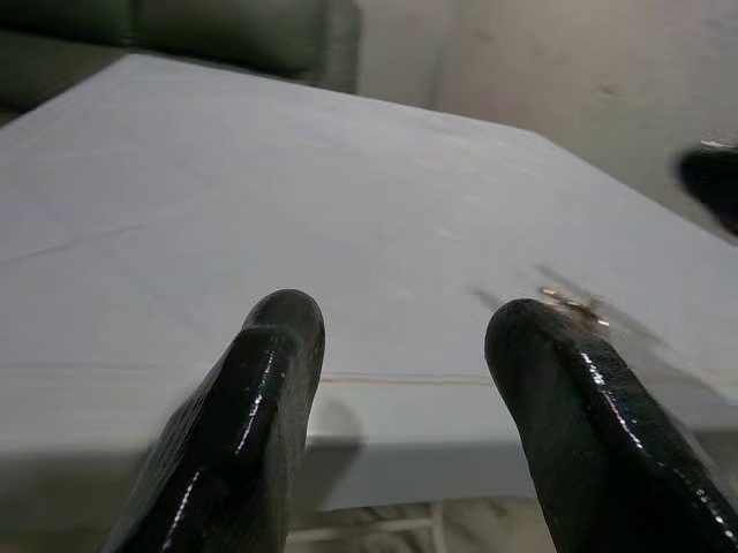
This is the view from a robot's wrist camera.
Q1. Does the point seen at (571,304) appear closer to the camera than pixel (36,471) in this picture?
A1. No

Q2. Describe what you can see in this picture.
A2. Two dark, glossy gripper fingers reach over a pale flat surface with a small shiny metallic item on it, and a dark green padded object and a plain wall are behind.

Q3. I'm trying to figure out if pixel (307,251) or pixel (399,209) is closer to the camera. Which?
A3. Pixel (307,251)

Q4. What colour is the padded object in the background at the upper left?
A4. It is dark green.

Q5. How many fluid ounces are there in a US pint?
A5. There are 16 US fluid ounces in a US pint.

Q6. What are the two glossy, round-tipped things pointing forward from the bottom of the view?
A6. Your gripper's fingers

